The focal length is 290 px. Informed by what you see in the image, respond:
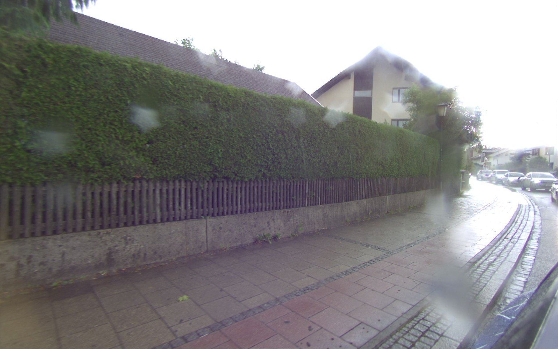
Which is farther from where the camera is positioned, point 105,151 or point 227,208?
point 227,208

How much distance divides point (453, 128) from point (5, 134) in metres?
15.0

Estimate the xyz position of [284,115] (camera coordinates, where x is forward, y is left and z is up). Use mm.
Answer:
(5453, -184, 1009)

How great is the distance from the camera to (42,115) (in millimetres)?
3090

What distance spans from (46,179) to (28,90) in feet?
2.97

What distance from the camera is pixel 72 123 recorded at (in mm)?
3256

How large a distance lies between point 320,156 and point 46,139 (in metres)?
4.61

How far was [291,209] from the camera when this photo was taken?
5.66 m

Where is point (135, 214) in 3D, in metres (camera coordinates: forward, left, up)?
(3.76, 1.82, -0.54)

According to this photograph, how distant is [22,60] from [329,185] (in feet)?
17.8

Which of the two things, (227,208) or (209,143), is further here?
(227,208)

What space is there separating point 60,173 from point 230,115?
7.68 ft

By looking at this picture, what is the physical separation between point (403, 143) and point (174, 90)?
25.9 feet

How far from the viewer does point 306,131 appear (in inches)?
230

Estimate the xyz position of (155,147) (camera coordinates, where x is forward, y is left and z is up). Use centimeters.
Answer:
(383, 158, 30)

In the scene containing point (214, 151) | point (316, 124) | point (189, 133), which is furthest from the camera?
point (316, 124)

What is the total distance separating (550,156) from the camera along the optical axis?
46119mm

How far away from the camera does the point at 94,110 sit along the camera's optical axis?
338 centimetres

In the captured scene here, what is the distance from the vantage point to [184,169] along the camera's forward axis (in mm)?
4161

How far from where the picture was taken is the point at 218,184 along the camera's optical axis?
462 centimetres

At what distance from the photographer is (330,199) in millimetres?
6610

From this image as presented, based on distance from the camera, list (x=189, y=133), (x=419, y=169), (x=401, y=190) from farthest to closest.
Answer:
(x=419, y=169), (x=401, y=190), (x=189, y=133)

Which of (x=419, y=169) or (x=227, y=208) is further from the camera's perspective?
(x=419, y=169)
